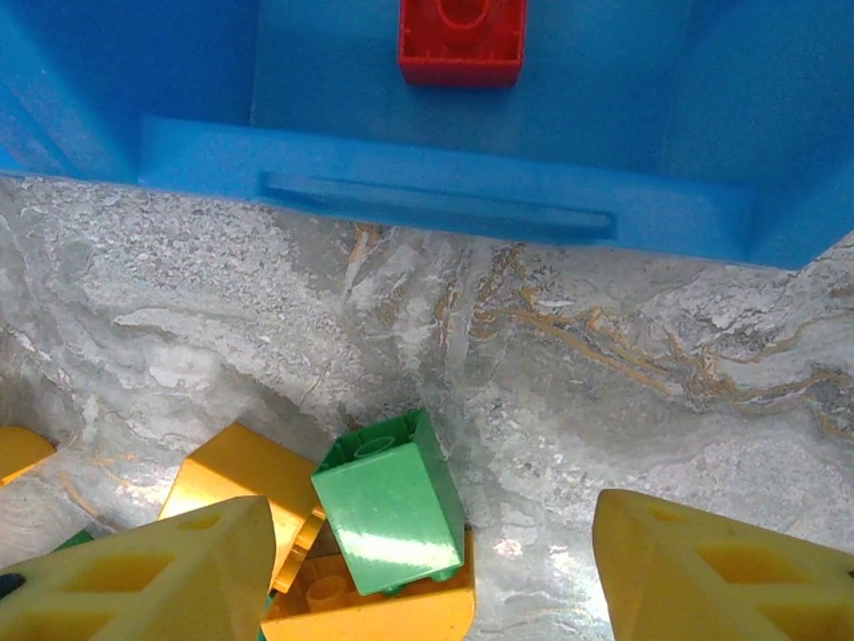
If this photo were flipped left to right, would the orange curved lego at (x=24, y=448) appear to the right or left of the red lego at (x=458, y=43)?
Right.
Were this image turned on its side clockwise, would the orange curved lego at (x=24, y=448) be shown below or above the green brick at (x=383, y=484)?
Above.
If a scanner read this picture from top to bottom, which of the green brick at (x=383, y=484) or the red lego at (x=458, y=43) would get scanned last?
The green brick.
